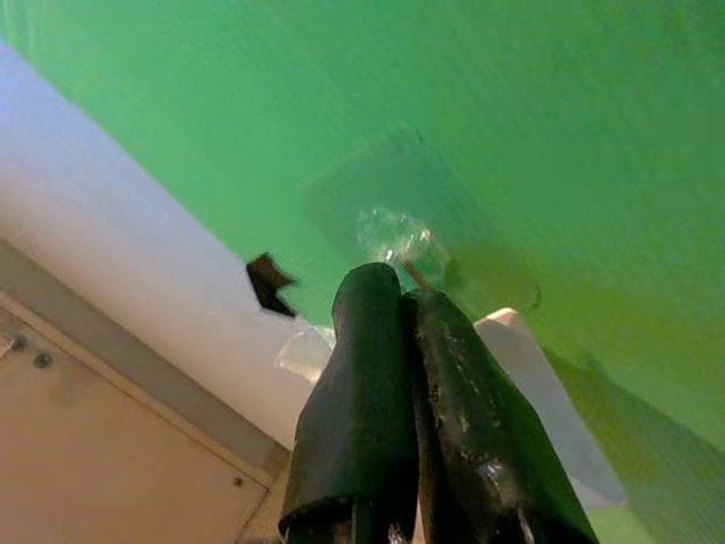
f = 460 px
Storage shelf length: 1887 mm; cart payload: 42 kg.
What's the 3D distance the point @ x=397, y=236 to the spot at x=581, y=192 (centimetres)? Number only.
4.5
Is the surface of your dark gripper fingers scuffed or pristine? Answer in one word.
Scuffed
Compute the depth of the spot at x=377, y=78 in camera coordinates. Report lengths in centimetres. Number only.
8.4
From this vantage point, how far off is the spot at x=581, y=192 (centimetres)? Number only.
7.7
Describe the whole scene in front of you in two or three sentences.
Two dark gripper fingers reach up from the bottom of the view towards a crinkled, clear, shiny piece of material on a green surface. A small dark angular piece and a pale flat object lie near the fingers. A whitish strip runs diagonally along the left, with a beige panel in the lower left corner.
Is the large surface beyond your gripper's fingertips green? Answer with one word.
Yes
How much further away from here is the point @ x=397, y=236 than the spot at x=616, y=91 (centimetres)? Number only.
4.7
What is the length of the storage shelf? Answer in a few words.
1887 mm
